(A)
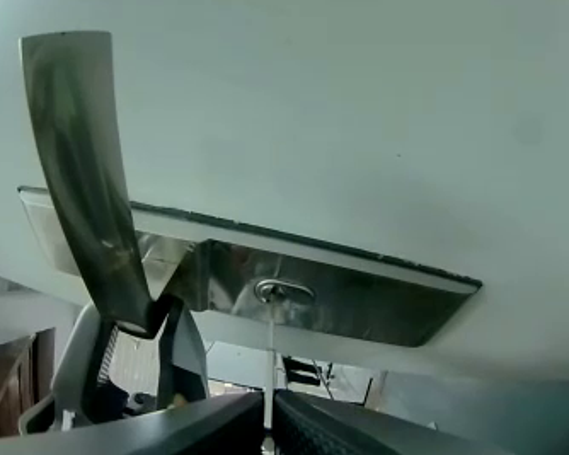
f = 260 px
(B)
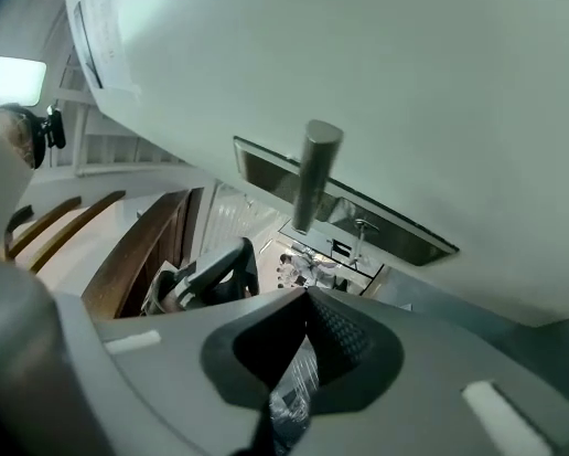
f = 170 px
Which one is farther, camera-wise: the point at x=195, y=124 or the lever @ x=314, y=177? the point at x=195, y=124
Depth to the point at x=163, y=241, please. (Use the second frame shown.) approx. 1.254 m
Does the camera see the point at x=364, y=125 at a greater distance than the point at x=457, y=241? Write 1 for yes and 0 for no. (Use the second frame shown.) 0
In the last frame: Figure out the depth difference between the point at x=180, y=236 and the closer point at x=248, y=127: approx. 1.757 m
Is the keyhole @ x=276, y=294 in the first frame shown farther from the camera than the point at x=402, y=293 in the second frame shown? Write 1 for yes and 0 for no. 0
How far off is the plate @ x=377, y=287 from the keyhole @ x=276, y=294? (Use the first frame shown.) approx. 0.060 m
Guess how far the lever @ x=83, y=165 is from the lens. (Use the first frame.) approx. 0.078 m
